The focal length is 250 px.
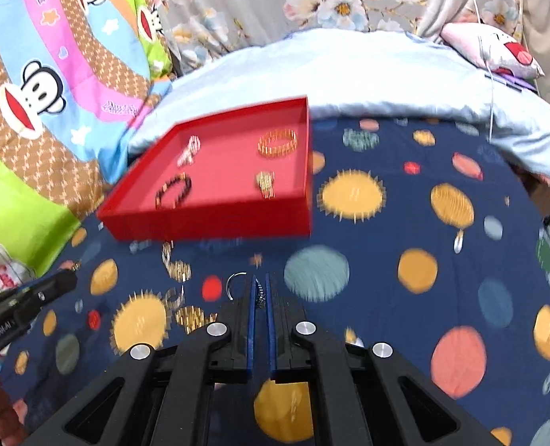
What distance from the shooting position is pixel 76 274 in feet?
0.81

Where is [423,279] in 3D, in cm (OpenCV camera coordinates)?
(11.5, 4.4, 16.1)

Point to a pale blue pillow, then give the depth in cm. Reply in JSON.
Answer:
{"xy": [379, 76], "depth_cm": 42.9}

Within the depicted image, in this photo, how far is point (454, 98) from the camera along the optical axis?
312 millimetres

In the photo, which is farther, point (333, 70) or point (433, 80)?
point (333, 70)

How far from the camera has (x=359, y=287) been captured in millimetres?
172

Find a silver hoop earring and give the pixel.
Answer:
[235, 286]

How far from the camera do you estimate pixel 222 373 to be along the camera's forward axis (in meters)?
0.07

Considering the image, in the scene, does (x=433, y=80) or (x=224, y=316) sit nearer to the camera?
(x=224, y=316)

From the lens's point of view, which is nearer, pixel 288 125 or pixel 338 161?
pixel 338 161

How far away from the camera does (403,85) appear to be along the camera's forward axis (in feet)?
1.23

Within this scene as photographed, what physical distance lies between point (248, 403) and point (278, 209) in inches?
5.74

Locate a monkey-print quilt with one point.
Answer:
(21, 93)

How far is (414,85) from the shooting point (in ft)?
1.21

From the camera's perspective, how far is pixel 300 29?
2.800 feet

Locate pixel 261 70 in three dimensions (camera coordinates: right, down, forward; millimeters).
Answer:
(-33, -449, 622)

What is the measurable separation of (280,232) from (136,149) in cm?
41.2

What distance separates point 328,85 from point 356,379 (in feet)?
1.54

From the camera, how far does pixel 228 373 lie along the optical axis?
0.07 metres

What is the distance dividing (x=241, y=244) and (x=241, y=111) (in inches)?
9.94
